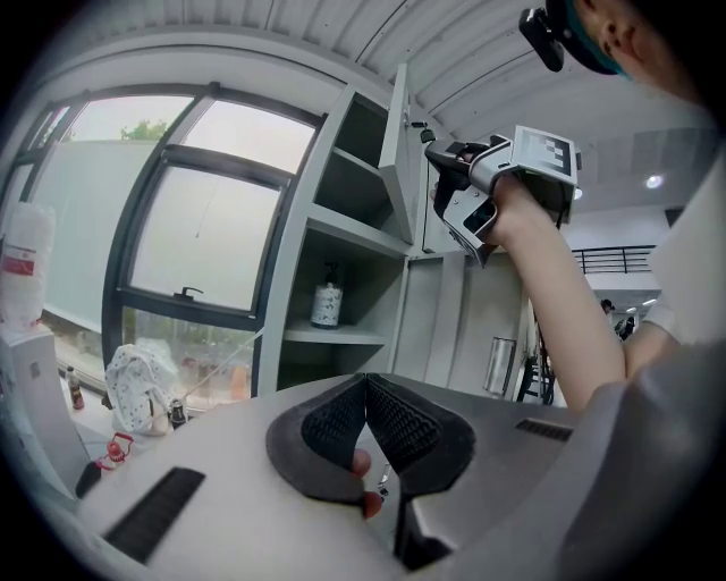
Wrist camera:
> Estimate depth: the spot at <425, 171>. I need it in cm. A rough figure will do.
Approximately 45 cm.
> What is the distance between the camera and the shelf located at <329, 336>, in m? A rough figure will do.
Approximately 0.37 m.
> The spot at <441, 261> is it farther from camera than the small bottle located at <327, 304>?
No.
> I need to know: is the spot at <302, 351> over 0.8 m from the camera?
No.
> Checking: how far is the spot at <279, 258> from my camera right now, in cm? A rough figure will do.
Approximately 26 cm.
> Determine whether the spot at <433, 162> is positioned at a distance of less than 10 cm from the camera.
No.
